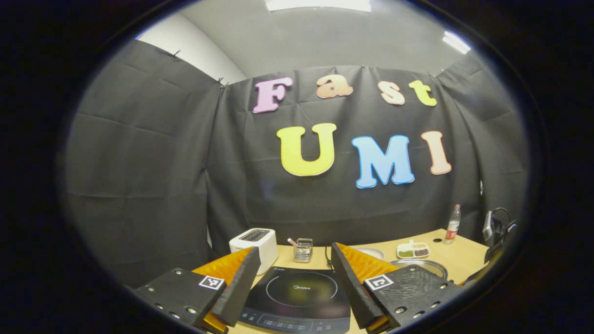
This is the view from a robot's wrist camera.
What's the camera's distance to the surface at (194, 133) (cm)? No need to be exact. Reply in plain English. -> The camera sees the surface at (194, 133) at a depth of 88 cm.
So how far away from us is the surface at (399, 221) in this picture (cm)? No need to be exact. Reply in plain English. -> The depth of the surface at (399, 221) is 72 cm.
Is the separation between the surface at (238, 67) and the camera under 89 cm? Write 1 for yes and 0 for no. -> 0
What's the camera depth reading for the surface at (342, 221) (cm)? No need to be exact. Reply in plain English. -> The distance between the lens and the surface at (342, 221) is 80 cm.
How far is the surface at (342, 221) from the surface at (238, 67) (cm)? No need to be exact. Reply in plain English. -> The 3D distance between the surface at (342, 221) and the surface at (238, 67) comes to 300 cm.
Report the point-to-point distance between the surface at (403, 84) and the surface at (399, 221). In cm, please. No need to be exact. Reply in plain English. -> Taking depth into account, the surface at (403, 84) and the surface at (399, 221) are 115 cm apart.
